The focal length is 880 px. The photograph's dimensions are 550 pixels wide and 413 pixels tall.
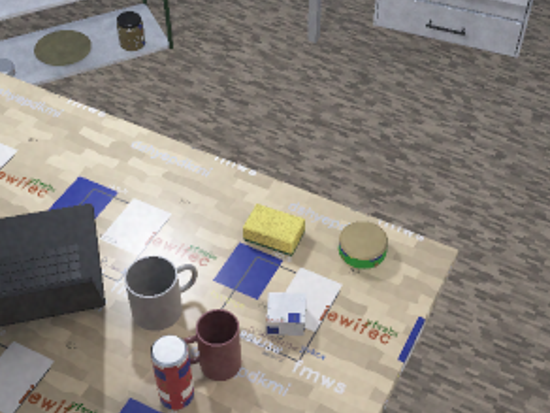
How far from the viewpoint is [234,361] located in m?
1.356

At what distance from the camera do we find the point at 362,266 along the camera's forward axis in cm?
151.1

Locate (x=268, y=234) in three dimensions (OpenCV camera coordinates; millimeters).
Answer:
(-11, 49, 1523)

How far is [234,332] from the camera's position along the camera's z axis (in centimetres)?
137.1

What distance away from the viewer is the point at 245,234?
1547mm

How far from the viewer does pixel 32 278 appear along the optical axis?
58.98 inches

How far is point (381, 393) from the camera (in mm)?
1365

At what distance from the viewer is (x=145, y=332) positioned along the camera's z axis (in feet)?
4.725

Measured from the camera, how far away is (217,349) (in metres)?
1.312

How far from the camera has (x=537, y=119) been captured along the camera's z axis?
109.79 inches
